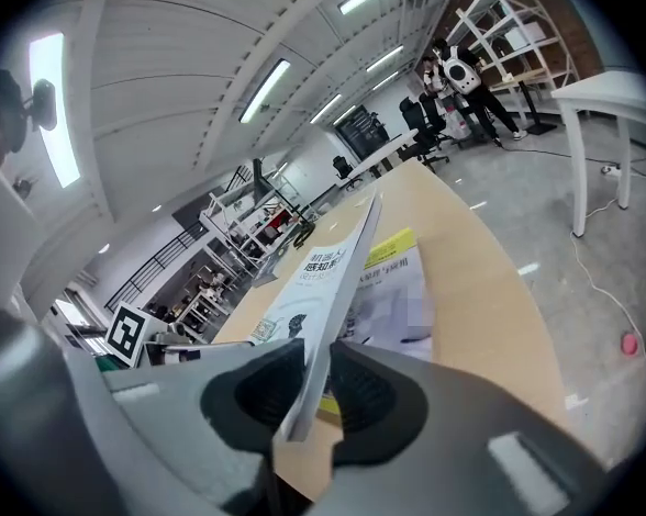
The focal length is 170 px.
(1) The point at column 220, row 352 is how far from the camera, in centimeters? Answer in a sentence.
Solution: It's 15.2cm away.
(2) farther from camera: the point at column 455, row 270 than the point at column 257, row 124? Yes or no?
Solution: No
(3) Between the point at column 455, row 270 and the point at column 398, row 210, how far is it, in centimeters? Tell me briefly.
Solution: Around 25.1cm.
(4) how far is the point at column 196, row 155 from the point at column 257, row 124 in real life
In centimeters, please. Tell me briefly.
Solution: Somewhere around 159.7cm.
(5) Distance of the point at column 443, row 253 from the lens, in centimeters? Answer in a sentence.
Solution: I'd estimate 20.3cm.
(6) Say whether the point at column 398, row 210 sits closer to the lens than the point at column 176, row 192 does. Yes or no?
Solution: Yes
